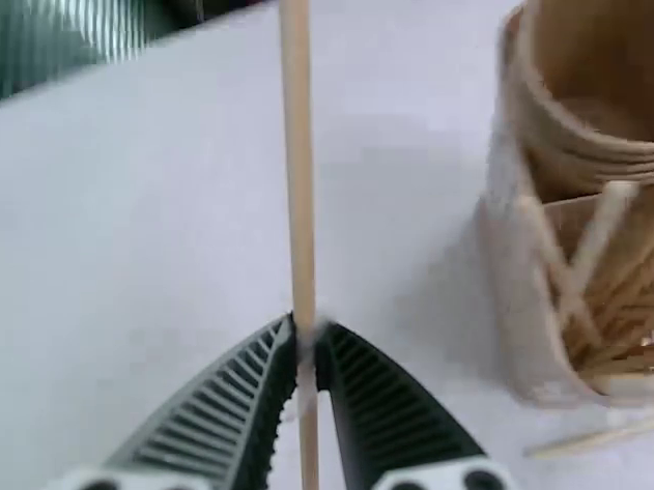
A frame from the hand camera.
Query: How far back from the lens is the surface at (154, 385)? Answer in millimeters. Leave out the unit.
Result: 330
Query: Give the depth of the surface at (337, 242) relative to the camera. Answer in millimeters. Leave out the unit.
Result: 327
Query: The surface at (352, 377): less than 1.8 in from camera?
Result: No.
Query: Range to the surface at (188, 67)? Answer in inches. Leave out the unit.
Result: 15.0
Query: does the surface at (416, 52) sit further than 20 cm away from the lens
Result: Yes.
